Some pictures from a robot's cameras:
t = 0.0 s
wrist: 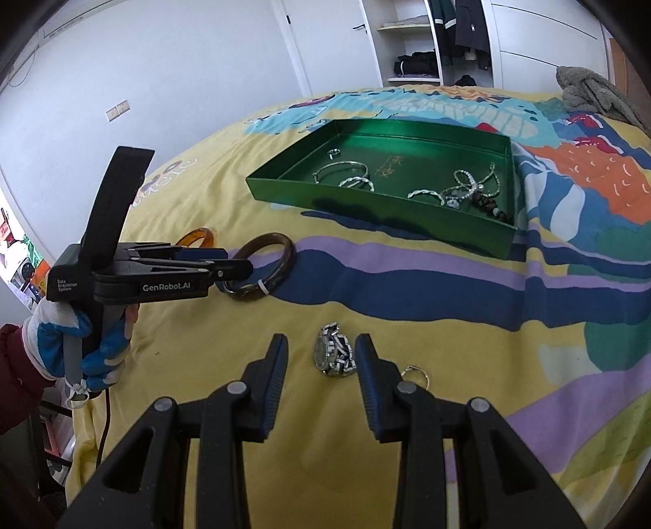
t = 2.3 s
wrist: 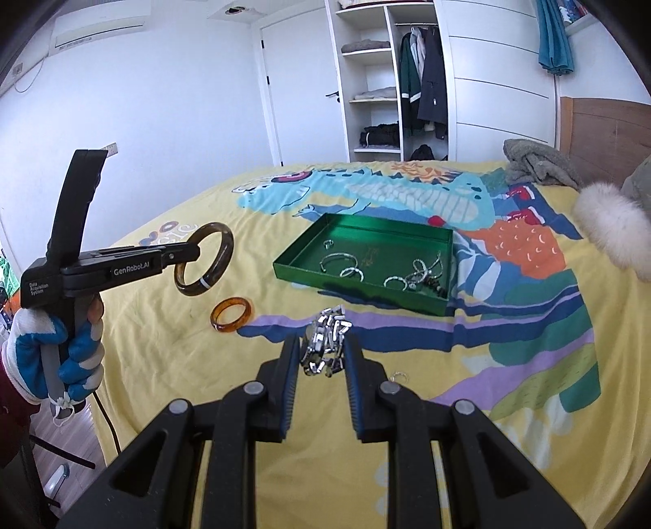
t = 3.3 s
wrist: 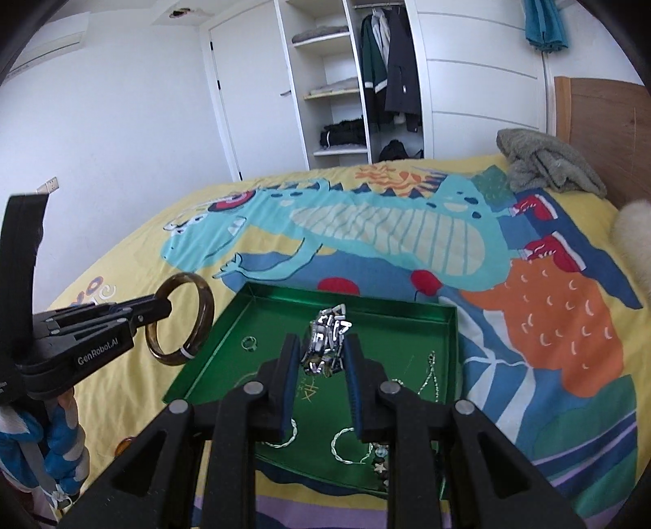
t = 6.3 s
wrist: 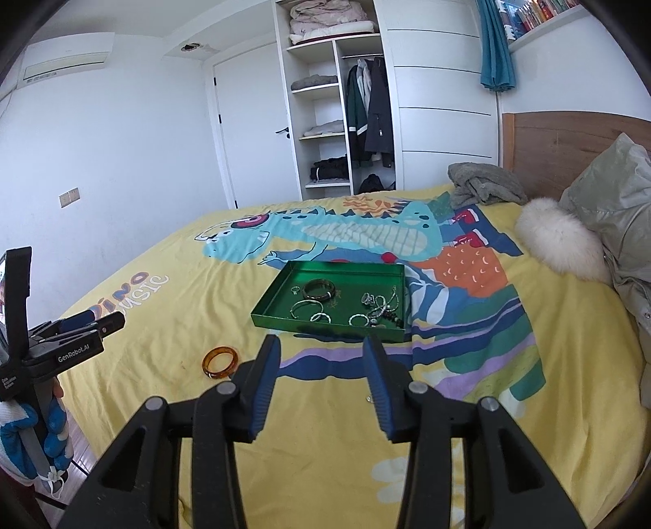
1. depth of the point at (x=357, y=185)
roughly 180.1 cm
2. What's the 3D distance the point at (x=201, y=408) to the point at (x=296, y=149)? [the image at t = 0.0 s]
roughly 36.2 cm
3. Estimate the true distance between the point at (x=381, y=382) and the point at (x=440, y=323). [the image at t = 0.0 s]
roughly 8.5 cm
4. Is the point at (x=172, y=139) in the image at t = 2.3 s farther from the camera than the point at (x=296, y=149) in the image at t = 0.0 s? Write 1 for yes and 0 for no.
1
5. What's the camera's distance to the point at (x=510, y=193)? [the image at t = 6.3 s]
roughly 68.4 cm
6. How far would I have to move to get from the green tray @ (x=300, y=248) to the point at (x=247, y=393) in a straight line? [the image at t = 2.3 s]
roughly 45.1 cm
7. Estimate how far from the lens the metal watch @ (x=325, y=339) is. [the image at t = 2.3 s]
roughly 12.3 cm
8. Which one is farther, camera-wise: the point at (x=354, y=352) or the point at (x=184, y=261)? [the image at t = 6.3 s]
the point at (x=184, y=261)
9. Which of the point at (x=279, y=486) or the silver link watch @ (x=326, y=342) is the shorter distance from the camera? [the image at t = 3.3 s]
the silver link watch @ (x=326, y=342)
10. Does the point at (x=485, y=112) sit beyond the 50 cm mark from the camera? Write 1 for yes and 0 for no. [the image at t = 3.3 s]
1
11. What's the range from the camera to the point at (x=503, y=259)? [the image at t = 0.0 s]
roughly 16.0 cm
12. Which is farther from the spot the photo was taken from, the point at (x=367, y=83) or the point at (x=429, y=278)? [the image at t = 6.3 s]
the point at (x=367, y=83)
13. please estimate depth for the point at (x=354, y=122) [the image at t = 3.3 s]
roughly 132.5 cm
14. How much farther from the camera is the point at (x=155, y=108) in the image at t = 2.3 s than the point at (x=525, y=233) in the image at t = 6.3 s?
82.7 cm
